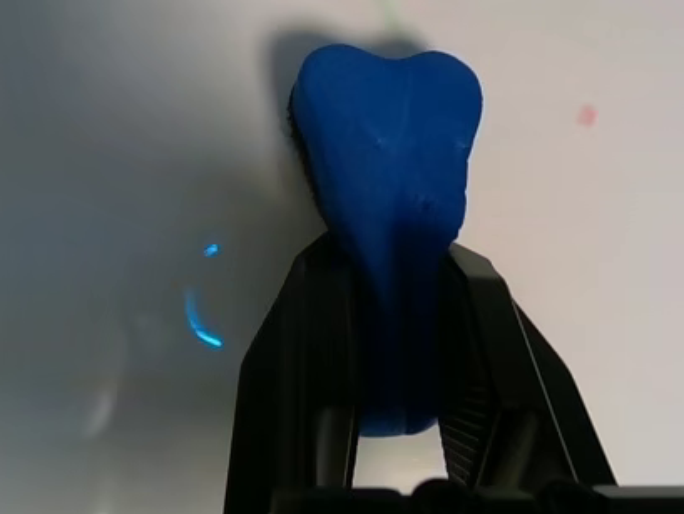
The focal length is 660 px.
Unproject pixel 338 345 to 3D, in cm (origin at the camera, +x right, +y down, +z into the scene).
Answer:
(0.0, 1.3, 9.7)

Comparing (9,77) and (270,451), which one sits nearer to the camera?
(270,451)

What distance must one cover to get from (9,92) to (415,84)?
8.7 centimetres

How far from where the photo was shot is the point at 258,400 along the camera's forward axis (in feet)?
0.296

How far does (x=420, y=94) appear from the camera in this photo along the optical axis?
5.05 inches

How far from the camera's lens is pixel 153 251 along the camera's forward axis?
0.150 meters

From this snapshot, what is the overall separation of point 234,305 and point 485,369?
7.5cm

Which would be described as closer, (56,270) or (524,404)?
(524,404)

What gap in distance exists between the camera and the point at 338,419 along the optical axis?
0.289 feet

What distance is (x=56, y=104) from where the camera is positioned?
0.145 m

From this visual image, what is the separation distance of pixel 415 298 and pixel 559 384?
0.117 feet

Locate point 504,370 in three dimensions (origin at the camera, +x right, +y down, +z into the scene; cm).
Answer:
(2.3, 1.6, 9.2)

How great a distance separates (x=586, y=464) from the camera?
81mm

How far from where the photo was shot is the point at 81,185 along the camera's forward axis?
146 millimetres

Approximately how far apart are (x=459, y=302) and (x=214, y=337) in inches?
2.63

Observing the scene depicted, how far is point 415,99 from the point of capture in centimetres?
12.8

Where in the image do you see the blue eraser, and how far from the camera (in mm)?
(388, 176), 123 mm
